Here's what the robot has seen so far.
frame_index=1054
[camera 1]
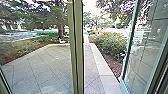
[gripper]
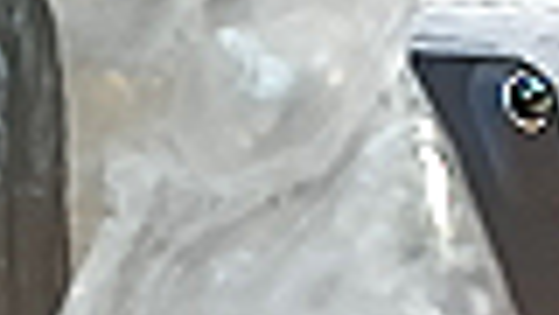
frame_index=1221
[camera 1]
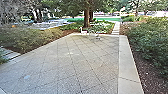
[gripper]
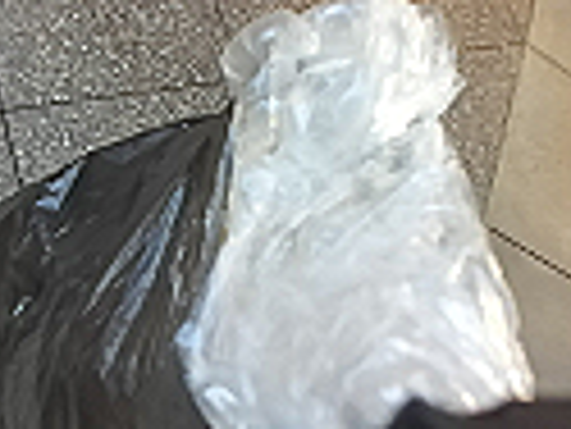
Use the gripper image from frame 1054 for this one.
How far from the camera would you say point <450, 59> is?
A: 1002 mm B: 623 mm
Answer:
B
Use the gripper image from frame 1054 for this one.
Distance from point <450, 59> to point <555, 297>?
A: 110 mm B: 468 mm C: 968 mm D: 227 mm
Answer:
D
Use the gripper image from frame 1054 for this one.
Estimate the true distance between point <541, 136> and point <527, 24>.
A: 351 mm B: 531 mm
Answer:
B
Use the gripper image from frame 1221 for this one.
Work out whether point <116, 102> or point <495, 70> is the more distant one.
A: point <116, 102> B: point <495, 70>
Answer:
B
